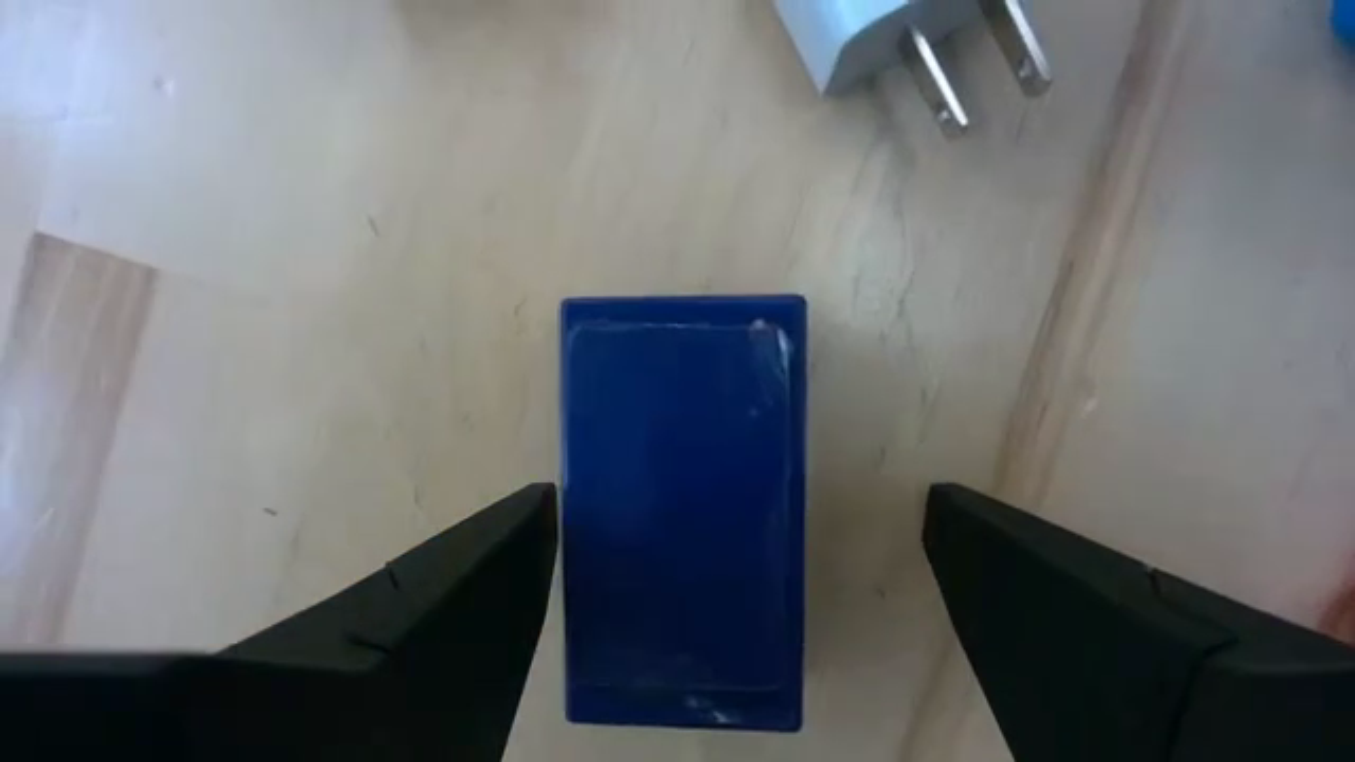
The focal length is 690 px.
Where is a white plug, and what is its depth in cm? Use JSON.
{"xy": [879, 43], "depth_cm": 9.1}
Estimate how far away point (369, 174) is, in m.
0.109
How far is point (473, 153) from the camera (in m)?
0.108
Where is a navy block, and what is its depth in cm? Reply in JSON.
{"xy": [682, 509], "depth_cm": 9.3}
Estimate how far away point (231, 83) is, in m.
0.109
